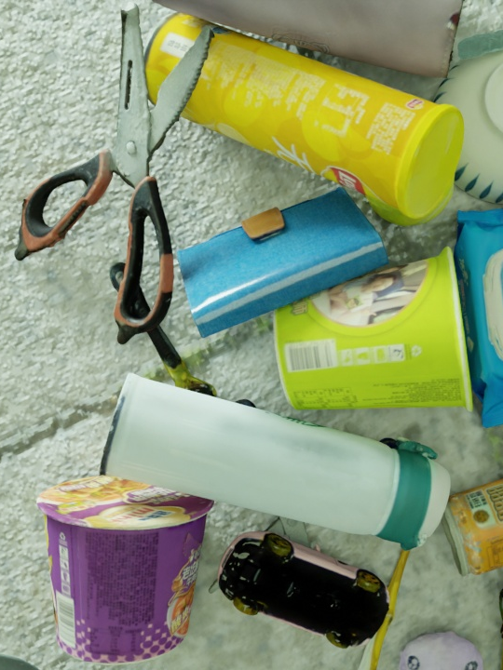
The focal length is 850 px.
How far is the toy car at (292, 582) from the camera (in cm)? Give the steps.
Edge pixels: (222, 558), (382, 622)
Actual size across the view ~ 11.9 cm
Size in pixels = sqrt((382 - 222)**2 + (622 - 558)**2) = 172 px
Distance = focal length * actual size / size in pixels = 850 * 11.9 / 172 = 58.8 cm
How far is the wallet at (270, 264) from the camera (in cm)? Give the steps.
Edge pixels: (186, 296), (370, 223)
Actual size across the view ~ 13.4 cm
Size in pixels = sqrt((370 - 186)**2 + (296 - 223)**2) = 198 px
Distance = focal length * actual size / size in pixels = 850 * 13.4 / 198 = 57.5 cm
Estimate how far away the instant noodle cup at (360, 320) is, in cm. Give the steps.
Edge pixels: (273, 329), (464, 329)
Actual size across the view ~ 12.9 cm
Size in pixels = 464 - 273 = 191 px
Distance = focal length * actual size / size in pixels = 850 * 12.9 / 191 = 57.4 cm
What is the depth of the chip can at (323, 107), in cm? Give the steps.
Edge pixels: (144, 68), (453, 175)
Actual size across the view ~ 21.3 cm
Size in pixels = sqrt((453 - 144)**2 + (175 - 68)**2) = 327 px
Distance = focal length * actual size / size in pixels = 850 * 21.3 / 327 = 55.4 cm
